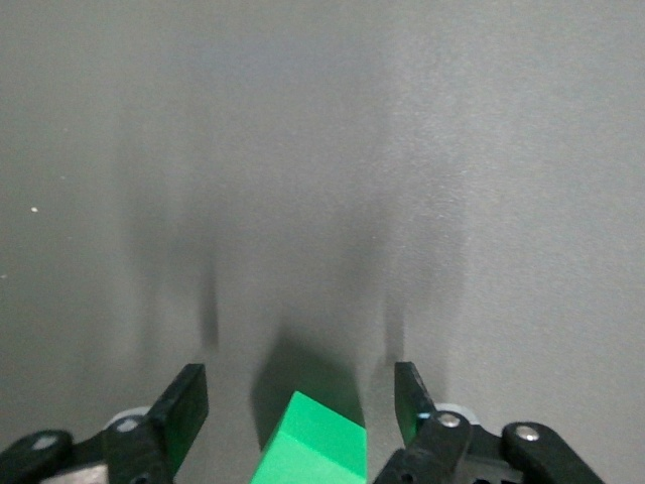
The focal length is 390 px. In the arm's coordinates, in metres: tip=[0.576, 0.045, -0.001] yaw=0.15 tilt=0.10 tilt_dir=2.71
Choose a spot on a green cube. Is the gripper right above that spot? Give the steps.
Green cube: at (311, 443)
Spot straight below the gripper: (301, 394)
Gap right in the picture ≈ 0.009 m
Gap up in the picture ≈ -0.003 m
Picture right, in the arm's axes = (cos(yaw), sin(yaw)) = (cos(0.15), sin(0.15)) = (0.989, 0.149)
Picture up, in the arm's axes = (-sin(yaw), cos(yaw)) = (-0.149, 0.989)
Move = gap right × picture right + gap up × picture up = 0.009 × (0.989, 0.149) + (-0.003) × (-0.149, 0.989) = (0.009, -0.002) m
New position = tip + move = (0.576, 0.045) + (0.009, -0.002) = (0.585, 0.043) m
Distance to move = √(0.009² + (-0.002)²) = 0.009 m
Lined up (within 0.02 m)? 0.009 < 0.02, so yes
